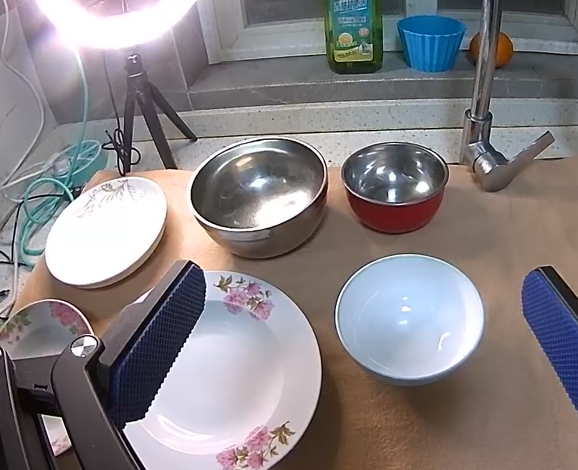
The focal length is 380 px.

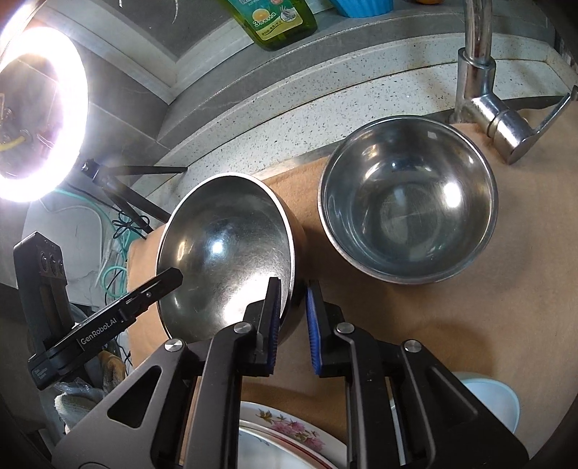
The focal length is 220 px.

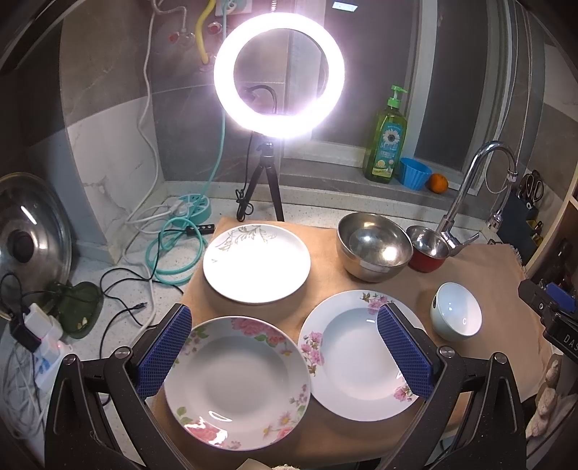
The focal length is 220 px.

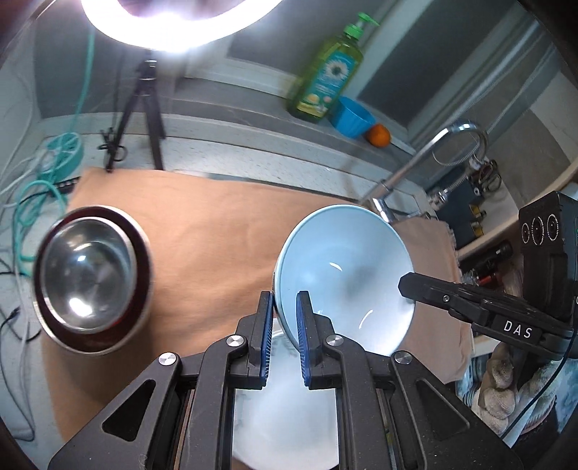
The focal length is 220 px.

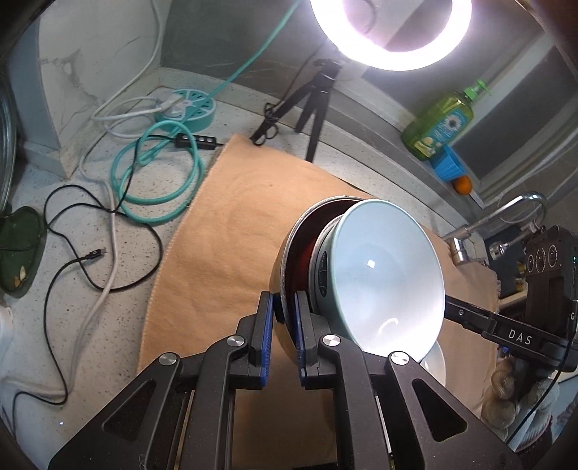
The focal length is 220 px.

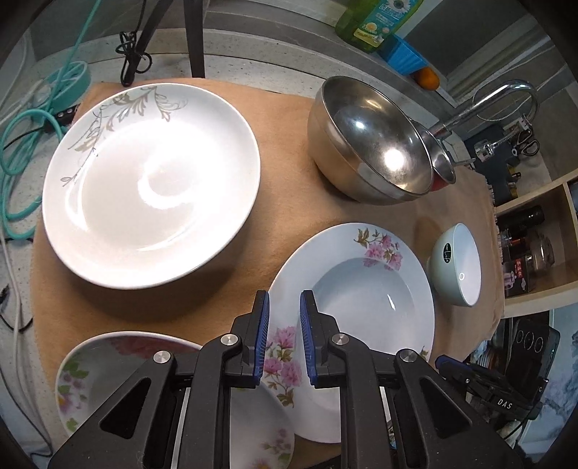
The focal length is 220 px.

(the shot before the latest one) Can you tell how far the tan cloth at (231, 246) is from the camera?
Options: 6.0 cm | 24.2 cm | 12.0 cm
24.2 cm

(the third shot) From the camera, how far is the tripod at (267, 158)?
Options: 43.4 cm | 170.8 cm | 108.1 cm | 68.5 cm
43.4 cm

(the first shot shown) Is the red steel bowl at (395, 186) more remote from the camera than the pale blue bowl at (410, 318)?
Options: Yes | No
Yes

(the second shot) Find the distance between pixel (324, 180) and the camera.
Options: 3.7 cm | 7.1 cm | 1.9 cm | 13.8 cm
13.8 cm

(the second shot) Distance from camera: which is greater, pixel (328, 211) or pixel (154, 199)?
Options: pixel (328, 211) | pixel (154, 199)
pixel (154, 199)

